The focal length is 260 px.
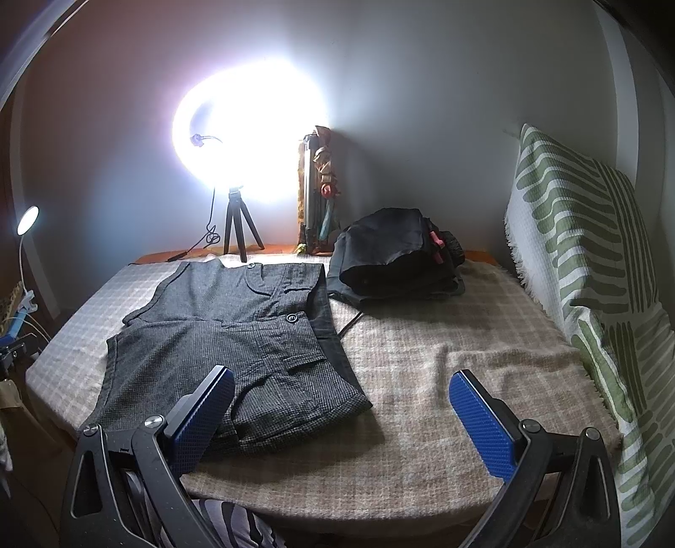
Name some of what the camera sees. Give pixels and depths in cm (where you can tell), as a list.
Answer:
- green-patterned cushion (591, 274)
- bare blanket (443, 358): 37.1 cm

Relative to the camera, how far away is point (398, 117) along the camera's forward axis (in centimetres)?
54.0

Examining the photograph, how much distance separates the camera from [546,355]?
351 mm

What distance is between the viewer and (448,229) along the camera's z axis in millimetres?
678

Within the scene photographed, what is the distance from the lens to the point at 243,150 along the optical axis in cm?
55.7

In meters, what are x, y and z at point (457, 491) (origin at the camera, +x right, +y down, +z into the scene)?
(0.134, 0.228, 0.203)

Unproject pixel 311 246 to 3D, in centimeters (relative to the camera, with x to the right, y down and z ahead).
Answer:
(-6.7, -10.3, 64.6)

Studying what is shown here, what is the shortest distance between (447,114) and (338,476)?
30.25 inches

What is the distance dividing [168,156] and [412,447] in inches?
34.66

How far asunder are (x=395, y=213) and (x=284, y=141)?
33.5 centimetres

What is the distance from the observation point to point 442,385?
1.091 ft

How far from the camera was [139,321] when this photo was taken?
0.401 meters

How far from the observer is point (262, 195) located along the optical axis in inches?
25.56

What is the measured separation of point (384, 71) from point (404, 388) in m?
0.692

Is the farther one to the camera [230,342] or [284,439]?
[230,342]

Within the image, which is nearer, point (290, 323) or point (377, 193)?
point (290, 323)

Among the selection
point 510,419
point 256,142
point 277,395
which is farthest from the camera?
point 256,142

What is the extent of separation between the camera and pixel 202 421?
0.247ft
